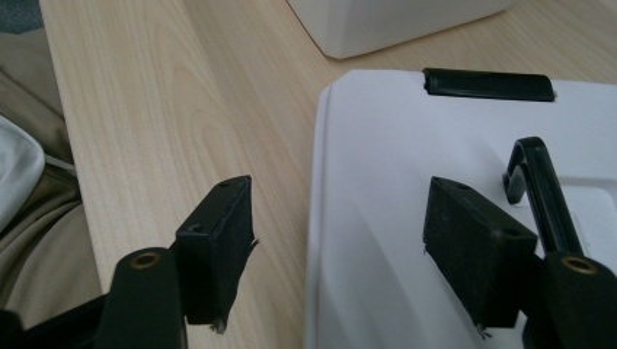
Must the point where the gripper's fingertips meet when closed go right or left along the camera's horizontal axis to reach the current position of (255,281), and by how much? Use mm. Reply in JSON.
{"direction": "left", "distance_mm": 33}

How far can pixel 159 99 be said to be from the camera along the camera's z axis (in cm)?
18.8

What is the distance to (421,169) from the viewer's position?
0.475 feet

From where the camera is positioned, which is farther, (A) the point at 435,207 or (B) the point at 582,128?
(B) the point at 582,128

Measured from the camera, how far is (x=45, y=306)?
20.7 centimetres

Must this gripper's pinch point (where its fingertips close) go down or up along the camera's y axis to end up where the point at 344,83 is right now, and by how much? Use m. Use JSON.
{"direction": "up", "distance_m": 0.054}

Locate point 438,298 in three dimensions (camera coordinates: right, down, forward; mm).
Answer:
(51, 48, 122)

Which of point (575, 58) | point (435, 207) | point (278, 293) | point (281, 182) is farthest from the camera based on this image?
point (575, 58)

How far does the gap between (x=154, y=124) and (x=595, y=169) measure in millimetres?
228

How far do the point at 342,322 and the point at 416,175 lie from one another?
7.1cm

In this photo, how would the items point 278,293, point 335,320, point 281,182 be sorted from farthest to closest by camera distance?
point 281,182 > point 278,293 > point 335,320

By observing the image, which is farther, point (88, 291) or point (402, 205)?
point (88, 291)

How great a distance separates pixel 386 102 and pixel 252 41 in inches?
4.16

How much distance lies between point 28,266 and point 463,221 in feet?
0.92

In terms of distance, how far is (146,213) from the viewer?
0.16 metres

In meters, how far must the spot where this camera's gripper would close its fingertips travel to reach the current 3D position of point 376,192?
0.03

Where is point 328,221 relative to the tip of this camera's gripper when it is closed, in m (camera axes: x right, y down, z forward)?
(0.000, 0.014, 0.021)

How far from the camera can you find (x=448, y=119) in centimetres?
15.7

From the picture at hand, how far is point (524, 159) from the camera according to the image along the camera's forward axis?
10.8 centimetres

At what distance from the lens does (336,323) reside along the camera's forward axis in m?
0.12

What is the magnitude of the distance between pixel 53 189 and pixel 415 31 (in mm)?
310

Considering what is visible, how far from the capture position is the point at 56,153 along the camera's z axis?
0.922ft

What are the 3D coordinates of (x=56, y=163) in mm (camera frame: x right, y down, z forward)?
(-220, -9, 273)

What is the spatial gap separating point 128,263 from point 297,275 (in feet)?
0.31

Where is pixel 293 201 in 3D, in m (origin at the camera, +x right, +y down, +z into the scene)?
(-0.008, 0.014, 0.165)

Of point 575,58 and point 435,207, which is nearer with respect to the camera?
point 435,207

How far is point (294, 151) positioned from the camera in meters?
0.18
